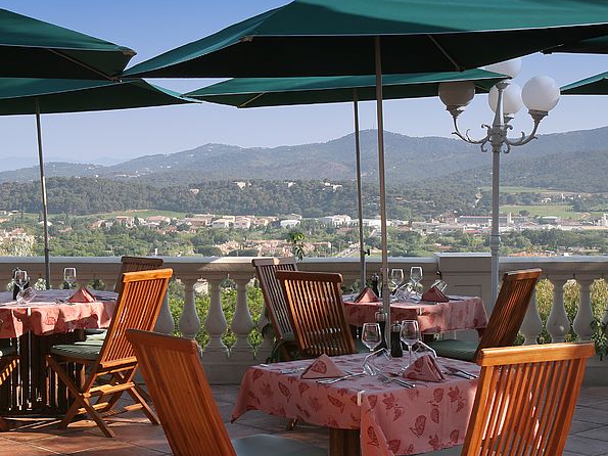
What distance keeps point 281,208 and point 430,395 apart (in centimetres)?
2054

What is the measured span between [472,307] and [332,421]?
353cm

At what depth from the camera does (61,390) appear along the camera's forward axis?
7135 millimetres

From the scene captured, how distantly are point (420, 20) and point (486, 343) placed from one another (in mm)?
2741

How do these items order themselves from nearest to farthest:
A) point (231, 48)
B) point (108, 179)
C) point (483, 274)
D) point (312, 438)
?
point (231, 48)
point (312, 438)
point (483, 274)
point (108, 179)

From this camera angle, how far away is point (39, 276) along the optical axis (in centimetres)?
861

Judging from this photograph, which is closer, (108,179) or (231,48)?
(231,48)

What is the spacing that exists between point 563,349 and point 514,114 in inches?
230

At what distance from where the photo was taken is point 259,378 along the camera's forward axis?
171 inches

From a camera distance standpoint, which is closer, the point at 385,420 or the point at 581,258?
the point at 385,420

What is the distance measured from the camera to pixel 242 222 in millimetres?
22917

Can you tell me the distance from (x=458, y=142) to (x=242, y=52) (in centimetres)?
2287

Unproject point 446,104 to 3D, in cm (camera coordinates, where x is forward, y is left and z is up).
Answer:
(806, -111, 96)

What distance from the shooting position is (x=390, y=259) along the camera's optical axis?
8.74m

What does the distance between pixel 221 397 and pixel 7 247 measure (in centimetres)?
1786

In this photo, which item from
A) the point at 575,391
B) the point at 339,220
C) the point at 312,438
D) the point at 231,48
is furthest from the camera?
the point at 339,220

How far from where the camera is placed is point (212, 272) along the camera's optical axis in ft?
27.3

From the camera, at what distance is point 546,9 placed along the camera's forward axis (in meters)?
4.47

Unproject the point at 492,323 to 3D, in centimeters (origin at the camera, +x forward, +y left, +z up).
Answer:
(635, -116, -59)

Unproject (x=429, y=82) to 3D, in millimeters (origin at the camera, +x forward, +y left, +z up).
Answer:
(7274, -887, 1028)

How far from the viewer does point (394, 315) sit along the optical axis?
6.92 metres

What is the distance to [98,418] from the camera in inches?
258

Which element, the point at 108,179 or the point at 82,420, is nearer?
the point at 82,420
